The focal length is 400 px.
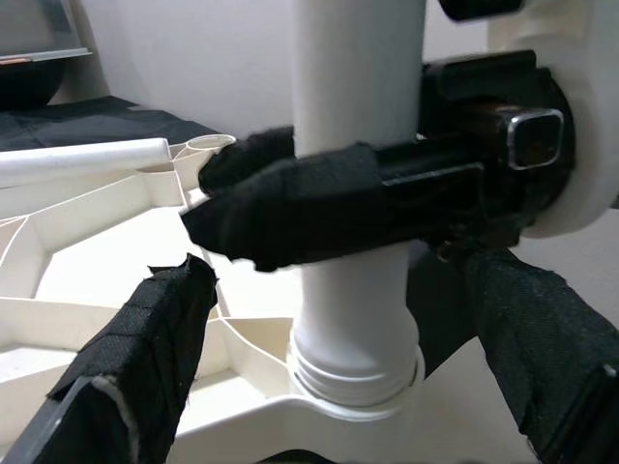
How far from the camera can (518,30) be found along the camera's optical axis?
103 millimetres

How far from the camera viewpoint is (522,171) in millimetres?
89

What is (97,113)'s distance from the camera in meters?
0.784

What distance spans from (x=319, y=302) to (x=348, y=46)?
7.3 centimetres

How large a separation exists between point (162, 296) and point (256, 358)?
0.098m

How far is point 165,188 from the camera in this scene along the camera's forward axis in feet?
1.153

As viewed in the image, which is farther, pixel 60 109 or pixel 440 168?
pixel 60 109

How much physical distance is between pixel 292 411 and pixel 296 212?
0.081m

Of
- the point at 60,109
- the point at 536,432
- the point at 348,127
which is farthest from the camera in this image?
the point at 60,109

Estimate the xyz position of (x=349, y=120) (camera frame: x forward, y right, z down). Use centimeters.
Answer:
(9.0, 0.9, -2.6)

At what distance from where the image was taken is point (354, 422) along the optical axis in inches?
5.17

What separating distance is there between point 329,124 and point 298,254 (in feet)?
0.104

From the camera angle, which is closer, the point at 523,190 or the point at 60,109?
the point at 523,190

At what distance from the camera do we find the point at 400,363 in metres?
0.132

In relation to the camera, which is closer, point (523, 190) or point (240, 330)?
point (523, 190)

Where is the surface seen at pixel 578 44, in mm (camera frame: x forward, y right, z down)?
(92, 63, -44)

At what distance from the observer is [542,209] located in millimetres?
100

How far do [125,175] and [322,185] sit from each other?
1.119ft

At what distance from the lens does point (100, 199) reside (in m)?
0.319

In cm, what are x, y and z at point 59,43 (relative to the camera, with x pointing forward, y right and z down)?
(82.5, -53.4, -40.0)

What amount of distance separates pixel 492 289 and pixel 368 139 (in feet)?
0.141

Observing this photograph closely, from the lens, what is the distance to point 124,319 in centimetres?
7.1

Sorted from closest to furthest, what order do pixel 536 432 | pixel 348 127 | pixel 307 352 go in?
pixel 536 432 < pixel 348 127 < pixel 307 352
